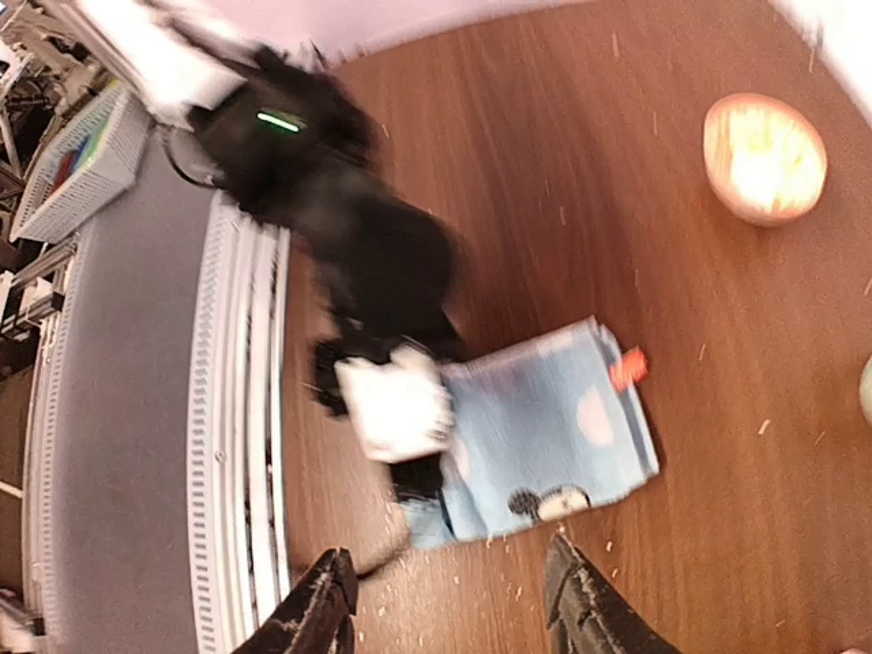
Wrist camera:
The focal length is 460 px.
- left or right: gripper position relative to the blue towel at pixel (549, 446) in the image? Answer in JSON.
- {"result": "left"}
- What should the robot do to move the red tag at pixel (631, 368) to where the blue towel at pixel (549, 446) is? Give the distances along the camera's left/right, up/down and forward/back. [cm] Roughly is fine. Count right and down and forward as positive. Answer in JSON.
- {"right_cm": -6, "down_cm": 6, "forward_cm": 1}
